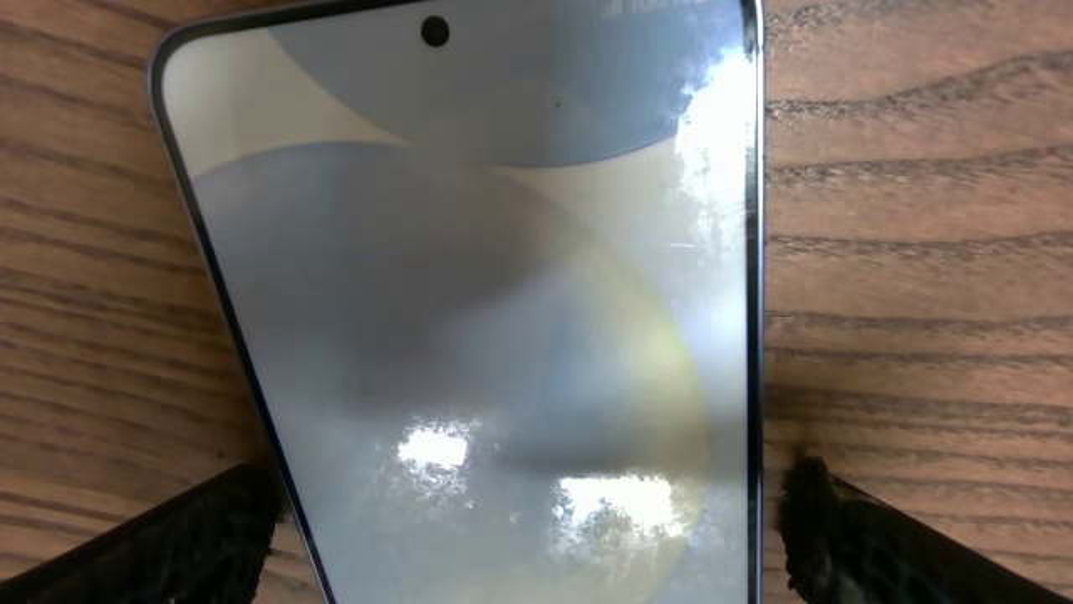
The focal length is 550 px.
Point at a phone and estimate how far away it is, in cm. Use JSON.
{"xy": [471, 170], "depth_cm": 7.3}
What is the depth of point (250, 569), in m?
0.089
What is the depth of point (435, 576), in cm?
9.7
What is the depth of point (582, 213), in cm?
7.4
